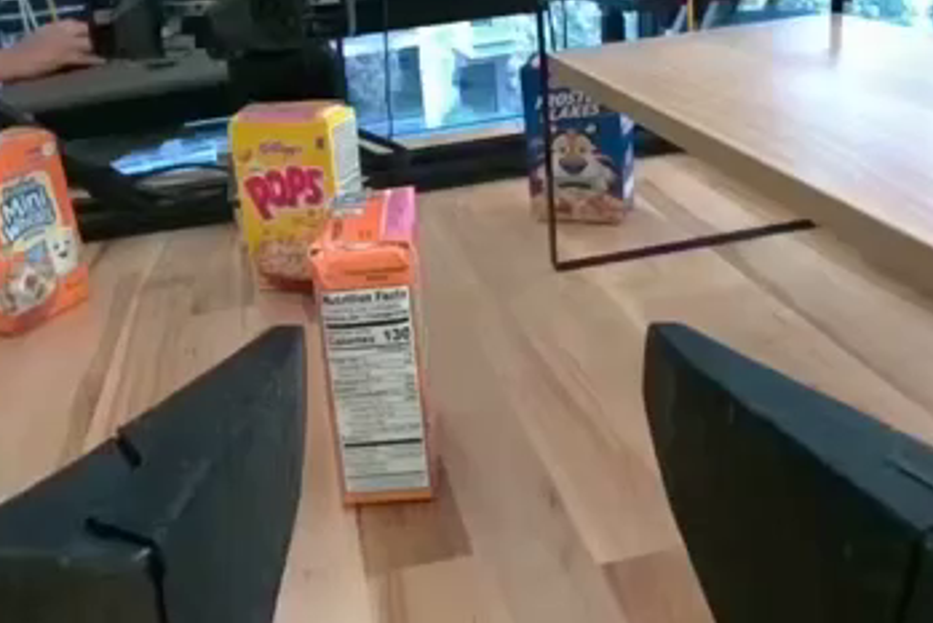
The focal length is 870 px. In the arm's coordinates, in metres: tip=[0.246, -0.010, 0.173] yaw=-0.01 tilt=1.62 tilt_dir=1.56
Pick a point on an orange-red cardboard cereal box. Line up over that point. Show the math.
Orange-red cardboard cereal box: pixel (367, 244)
Spot straight below the gripper: below the picture
Error right in the picture ≈ -0.032 m
Error up in the picture ≈ 0.224 m
Picture right, in the arm's axes = (cos(yaw), sin(yaw)) = (cos(-0.01), sin(-0.01)) = (1.000, -0.010)
Picture up, in the arm's axes = (-sin(yaw), cos(yaw)) = (0.010, 1.000)
Move = error right × picture right + error up × picture up = -0.032 × (1.000, -0.010) + 0.224 × (0.010, 1.000) = (-0.030, 0.224) m
Goal = tip + move = (0.246, -0.010) + (-0.030, 0.224) = (0.216, 0.214) m
Length of the move = √((-0.030)² + 0.224²) = 0.226 m
Lined up before the move (within 0.02 m)? 0.226 ≥ 0.02, so no
